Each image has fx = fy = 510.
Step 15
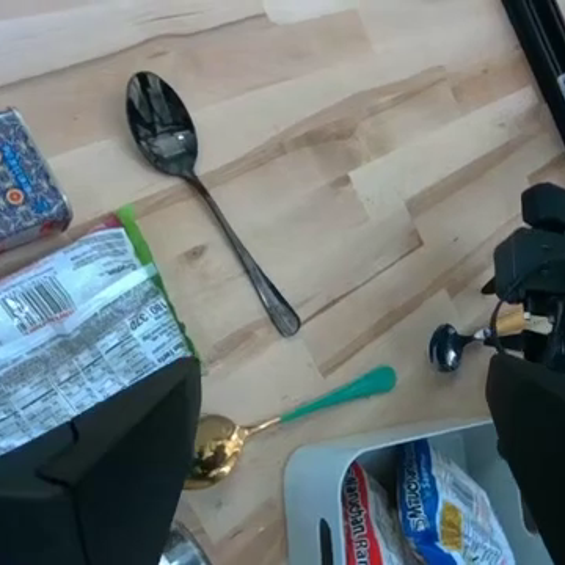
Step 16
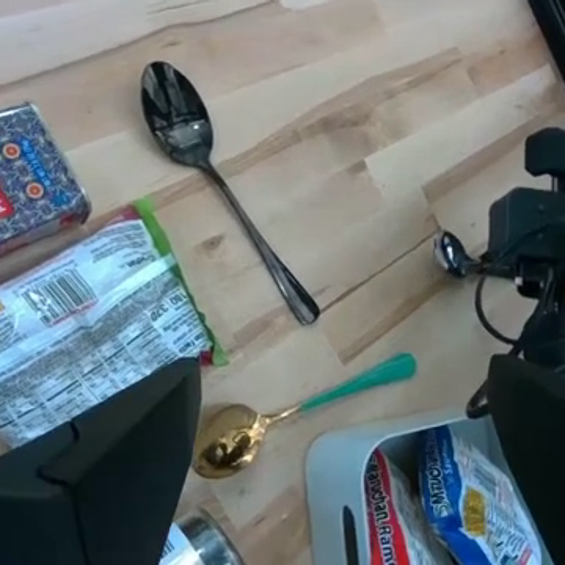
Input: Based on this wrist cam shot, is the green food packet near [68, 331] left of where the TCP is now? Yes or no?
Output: yes
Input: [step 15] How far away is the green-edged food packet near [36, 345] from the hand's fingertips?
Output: About 20.4 cm straight-line.
